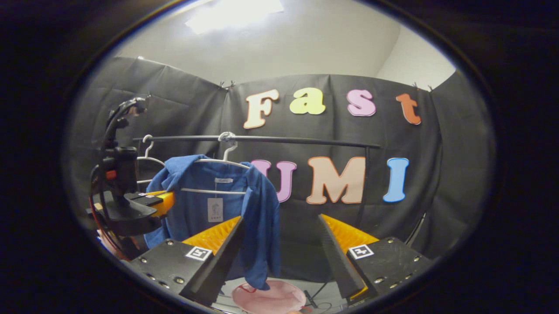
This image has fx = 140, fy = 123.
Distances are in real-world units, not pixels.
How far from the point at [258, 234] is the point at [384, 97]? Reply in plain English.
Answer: The distance separating the point at [384, 97] and the point at [258, 234] is roughly 114.7 cm.
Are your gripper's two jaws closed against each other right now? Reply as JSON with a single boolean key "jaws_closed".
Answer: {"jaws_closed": false}
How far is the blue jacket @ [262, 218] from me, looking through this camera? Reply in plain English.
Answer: The blue jacket @ [262, 218] has a depth from the camera of 42.9 cm.
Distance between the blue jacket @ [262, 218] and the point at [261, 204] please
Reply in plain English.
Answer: distance from the blue jacket @ [262, 218] to the point at [261, 204] is roughly 5.7 cm
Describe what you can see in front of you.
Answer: A blue garment with a tag hangs on a white hanger from a dark horizontal rail, with a black robotic arm or gripper device beside it on the left. Behind them, colorful letters spelling "Fast UMI" are attached to a black cloth backdrop. My two gripper jaws, with yellow-orange inner parts and black-and-white square markers, reach in from the bottom, and something round and pinkish is visible low down between them.
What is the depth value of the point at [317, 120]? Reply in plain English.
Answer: Relative to the camera, the point at [317, 120] sits at a depth of 82.0 cm.
